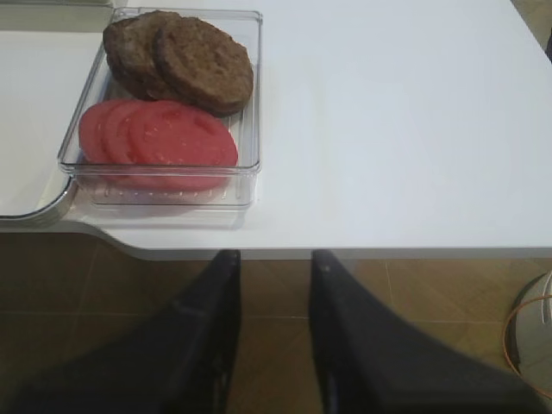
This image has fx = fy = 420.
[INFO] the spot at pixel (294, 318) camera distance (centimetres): 106.7
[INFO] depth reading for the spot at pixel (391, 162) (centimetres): 35.6
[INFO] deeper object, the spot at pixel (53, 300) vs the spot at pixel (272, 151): spot at pixel (53, 300)
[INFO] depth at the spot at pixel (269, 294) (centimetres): 110.6
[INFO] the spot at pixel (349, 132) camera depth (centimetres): 37.6
